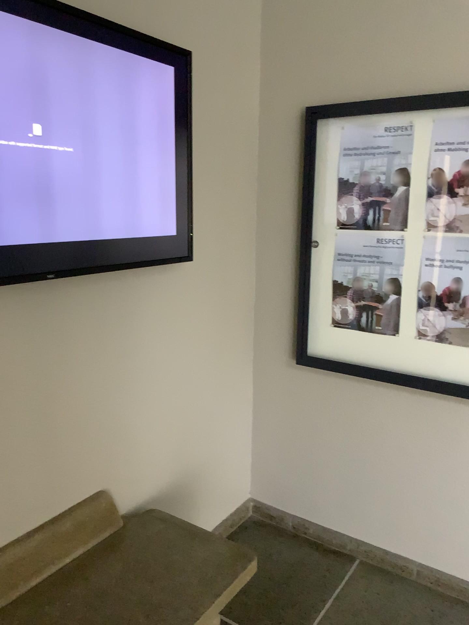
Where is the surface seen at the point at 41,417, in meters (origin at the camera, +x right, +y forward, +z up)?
(-0.59, 1.59, -0.34)

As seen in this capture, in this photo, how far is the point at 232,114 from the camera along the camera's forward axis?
87.7 inches

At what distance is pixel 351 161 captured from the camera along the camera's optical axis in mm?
2156

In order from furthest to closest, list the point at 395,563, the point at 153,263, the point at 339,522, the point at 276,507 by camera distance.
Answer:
the point at 276,507 > the point at 339,522 > the point at 395,563 > the point at 153,263

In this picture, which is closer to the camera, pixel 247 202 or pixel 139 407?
pixel 139 407

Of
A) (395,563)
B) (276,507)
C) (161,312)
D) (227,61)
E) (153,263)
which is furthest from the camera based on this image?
(276,507)

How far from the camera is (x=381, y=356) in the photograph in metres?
2.22

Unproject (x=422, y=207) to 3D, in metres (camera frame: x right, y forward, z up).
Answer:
(0.73, 2.02, 0.38)

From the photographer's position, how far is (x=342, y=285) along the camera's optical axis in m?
2.27

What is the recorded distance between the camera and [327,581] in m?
2.24

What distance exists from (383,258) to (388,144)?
1.49 feet

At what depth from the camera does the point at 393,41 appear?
199 centimetres

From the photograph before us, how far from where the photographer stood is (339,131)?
2.16 m

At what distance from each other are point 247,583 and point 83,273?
1.49 metres

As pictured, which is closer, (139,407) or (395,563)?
(139,407)

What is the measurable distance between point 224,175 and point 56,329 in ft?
3.38

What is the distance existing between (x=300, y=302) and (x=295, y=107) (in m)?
0.86

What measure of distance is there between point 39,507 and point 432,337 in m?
1.57

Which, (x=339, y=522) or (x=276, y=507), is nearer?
(x=339, y=522)

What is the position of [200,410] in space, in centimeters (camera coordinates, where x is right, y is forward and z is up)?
(-15, 229, -46)

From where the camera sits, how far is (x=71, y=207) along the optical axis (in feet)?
4.87

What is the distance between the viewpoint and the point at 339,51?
2.11 meters

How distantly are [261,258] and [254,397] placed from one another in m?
0.70
